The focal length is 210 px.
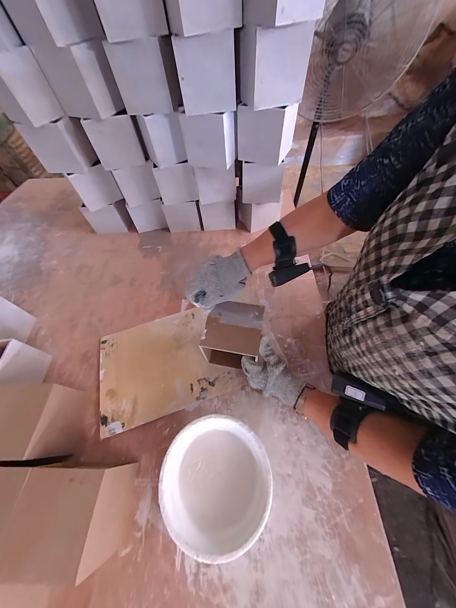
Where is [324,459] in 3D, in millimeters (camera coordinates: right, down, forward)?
(175, 281, 379)

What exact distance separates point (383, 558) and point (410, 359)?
352mm

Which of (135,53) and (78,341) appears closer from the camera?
(135,53)

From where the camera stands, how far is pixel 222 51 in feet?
1.287

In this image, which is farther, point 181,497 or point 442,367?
point 181,497

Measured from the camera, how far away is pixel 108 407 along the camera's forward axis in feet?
1.426

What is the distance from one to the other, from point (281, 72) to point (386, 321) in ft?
1.654

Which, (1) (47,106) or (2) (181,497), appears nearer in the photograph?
(2) (181,497)

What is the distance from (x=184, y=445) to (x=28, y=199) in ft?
3.959

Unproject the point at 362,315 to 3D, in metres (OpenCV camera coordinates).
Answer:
(0.155, 0.013, 0.240)

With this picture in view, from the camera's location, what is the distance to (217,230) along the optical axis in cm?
73.6

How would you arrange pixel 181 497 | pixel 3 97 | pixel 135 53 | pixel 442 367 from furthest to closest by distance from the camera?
pixel 3 97, pixel 135 53, pixel 181 497, pixel 442 367

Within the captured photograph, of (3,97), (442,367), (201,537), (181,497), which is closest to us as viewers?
(442,367)

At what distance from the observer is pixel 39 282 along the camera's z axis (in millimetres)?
650

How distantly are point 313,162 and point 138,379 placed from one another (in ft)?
8.697

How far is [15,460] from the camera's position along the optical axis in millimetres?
312

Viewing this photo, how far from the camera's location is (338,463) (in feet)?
1.231

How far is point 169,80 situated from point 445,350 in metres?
0.653

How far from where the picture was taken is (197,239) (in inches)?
28.65

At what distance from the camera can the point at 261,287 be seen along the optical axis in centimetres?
59.4

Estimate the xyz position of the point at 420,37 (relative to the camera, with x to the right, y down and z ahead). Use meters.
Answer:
(1.342, -1.855, 1.459)

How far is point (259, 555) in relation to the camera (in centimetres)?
31.8

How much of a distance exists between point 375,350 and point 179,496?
36.6cm
